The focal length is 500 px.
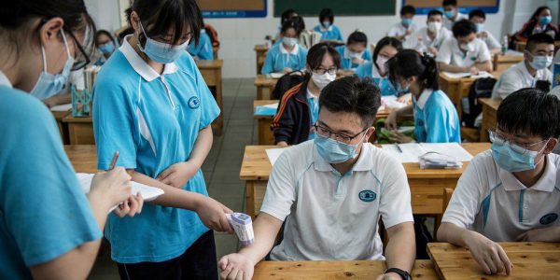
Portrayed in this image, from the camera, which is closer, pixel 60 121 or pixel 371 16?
pixel 60 121

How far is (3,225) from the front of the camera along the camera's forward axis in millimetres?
771

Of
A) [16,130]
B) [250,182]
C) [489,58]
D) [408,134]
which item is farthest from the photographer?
[489,58]

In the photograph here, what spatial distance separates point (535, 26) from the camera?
7.83 meters

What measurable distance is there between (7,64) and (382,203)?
1.21 metres

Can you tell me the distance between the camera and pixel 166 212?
1.59m

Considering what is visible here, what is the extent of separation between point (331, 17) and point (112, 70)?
659 cm

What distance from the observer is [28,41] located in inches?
32.0

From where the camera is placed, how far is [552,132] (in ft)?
5.23

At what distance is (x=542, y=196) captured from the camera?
167cm

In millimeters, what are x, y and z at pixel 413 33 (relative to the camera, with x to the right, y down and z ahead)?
(2022, -1625, 7559)

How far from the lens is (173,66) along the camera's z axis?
1.58m

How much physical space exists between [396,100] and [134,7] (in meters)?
2.95

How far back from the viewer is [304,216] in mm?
1703

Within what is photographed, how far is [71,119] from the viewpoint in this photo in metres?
3.48

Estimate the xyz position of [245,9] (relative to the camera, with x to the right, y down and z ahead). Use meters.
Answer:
(-0.61, -2.31, 8.84)

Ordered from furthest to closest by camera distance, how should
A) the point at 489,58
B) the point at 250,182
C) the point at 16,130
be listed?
1. the point at 489,58
2. the point at 250,182
3. the point at 16,130

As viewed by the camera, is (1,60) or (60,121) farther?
(60,121)

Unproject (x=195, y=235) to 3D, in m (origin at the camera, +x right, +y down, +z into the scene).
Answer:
(-0.29, 0.32, 1.68)

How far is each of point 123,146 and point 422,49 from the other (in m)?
6.28

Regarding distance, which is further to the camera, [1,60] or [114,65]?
[114,65]

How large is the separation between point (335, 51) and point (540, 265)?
199 cm

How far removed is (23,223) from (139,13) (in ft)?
2.72
